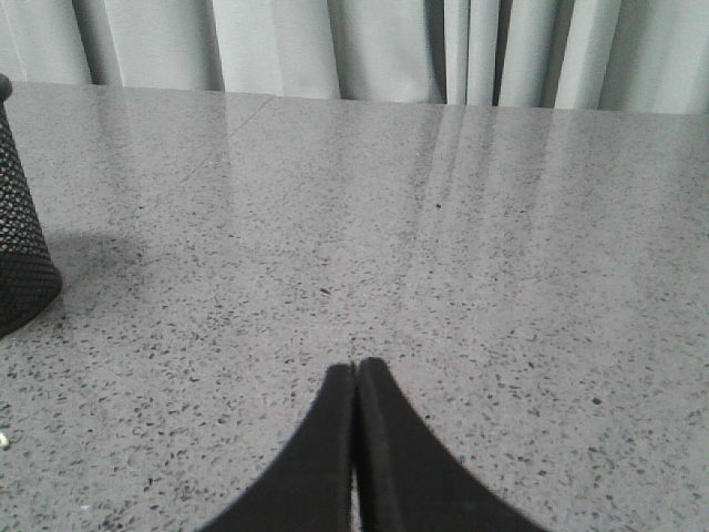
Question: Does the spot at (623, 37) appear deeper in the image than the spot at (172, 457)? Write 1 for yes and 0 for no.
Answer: 1

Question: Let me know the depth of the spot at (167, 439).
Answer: The spot at (167, 439) appears at a camera distance of 18.9 centimetres.

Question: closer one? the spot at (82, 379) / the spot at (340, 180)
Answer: In the comparison between the spot at (82, 379) and the spot at (340, 180), the closer to the camera is the spot at (82, 379).

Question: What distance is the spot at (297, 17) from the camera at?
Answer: The spot at (297, 17) lies at roughly 56.6 centimetres from the camera.

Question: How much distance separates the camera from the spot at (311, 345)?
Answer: From the lens, the spot at (311, 345) is about 23.3 centimetres away.

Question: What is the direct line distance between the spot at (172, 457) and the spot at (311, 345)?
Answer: A straight line from the spot at (172, 457) to the spot at (311, 345) would be 7.2 centimetres long.

